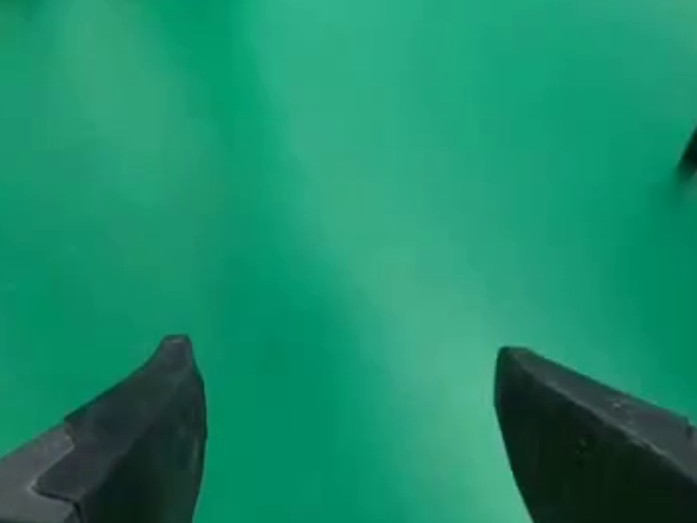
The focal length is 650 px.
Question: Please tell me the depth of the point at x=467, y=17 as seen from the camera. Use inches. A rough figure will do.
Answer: 19 in

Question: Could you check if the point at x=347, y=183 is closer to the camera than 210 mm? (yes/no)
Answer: no

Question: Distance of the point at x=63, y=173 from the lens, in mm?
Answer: 419 mm

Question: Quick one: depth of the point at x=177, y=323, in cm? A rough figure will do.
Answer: 36 cm

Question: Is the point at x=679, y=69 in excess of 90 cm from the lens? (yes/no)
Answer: no

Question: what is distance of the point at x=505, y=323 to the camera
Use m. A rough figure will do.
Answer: 0.36 m

